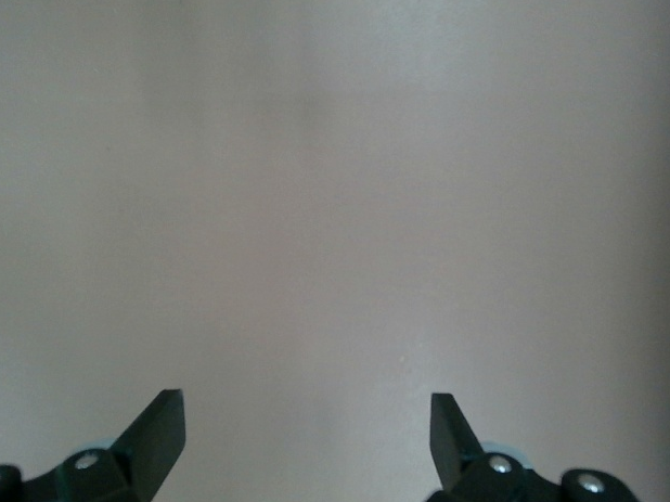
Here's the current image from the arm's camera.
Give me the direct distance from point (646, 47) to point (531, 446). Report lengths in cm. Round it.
40cm or so.

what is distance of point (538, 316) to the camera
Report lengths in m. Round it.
It's roughly 0.41m from the lens.

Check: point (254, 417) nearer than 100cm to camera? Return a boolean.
true

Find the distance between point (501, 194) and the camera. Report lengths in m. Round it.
The depth is 0.40m.

